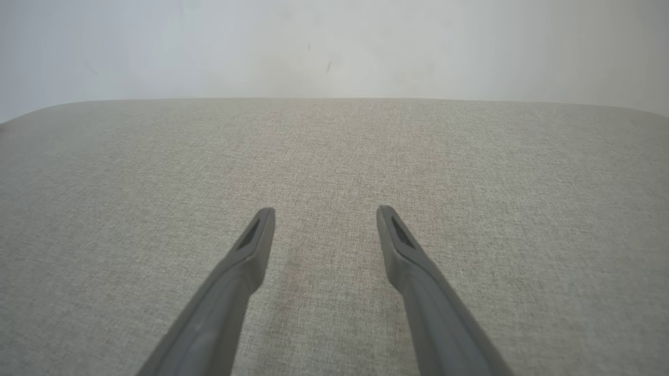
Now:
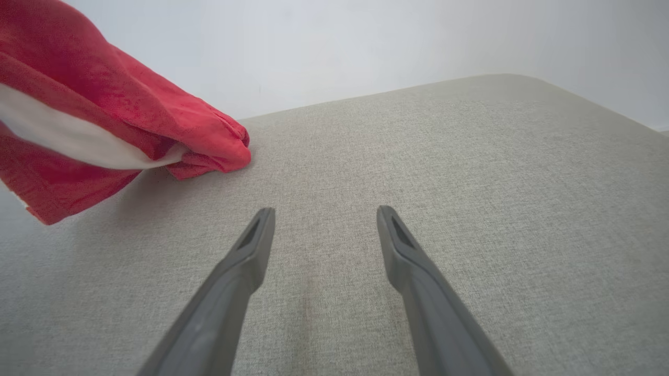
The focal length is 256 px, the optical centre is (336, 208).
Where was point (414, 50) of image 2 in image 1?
[531, 55]
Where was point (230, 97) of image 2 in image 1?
[295, 69]
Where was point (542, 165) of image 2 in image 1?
out of view
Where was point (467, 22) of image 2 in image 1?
[609, 34]
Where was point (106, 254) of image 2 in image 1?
[98, 256]
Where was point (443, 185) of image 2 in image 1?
[610, 294]
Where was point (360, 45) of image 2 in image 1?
[464, 35]
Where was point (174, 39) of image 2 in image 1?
out of view
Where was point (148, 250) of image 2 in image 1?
[147, 270]
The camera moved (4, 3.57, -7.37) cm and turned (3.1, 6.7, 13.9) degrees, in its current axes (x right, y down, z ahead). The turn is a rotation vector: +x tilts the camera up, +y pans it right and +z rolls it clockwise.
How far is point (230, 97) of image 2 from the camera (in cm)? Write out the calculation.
In image 1: (295, 69)
Lens distortion: small
With the camera's turn undone = (295, 69) rotated by (-3.1, -6.7, -13.9) degrees = (234, 100)
Shift in x = 234 − 230 = 4 px, too small to triangulate
Depth ≈ 56.5 cm
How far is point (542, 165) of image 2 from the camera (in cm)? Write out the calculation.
In image 1: out of view, so can't triangulate
Depth ≈ 20.8 cm
